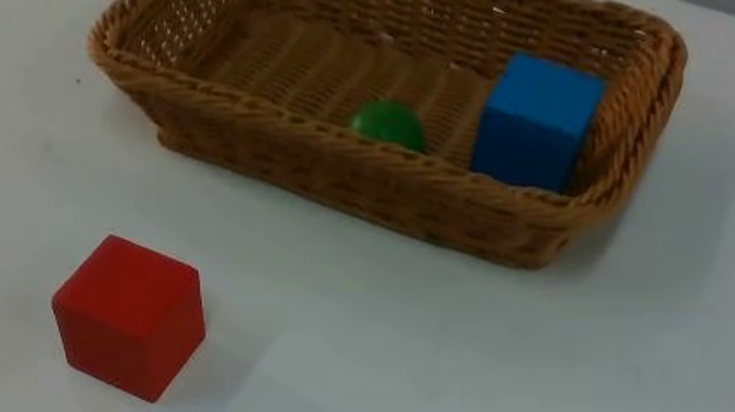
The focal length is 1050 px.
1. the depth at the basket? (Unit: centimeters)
approx. 53.8 cm
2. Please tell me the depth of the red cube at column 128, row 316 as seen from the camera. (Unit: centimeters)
approx. 45.2 cm
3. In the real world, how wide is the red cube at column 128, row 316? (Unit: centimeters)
approx. 7.1 cm
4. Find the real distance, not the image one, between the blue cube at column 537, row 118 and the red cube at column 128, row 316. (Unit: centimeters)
approx. 22.3 cm
